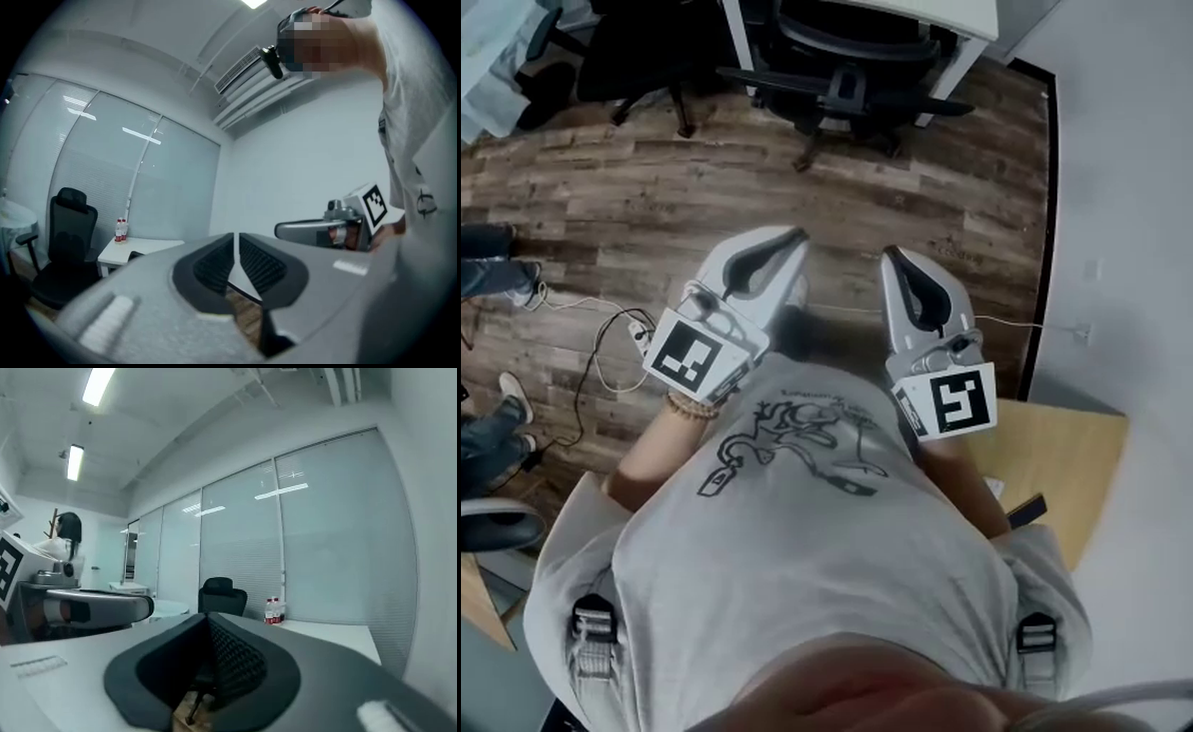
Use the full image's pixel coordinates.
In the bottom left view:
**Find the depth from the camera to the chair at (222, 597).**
138cm

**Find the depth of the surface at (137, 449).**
227cm

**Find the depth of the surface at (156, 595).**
249cm

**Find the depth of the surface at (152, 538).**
276cm

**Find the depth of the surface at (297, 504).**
131cm

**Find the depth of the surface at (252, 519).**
158cm

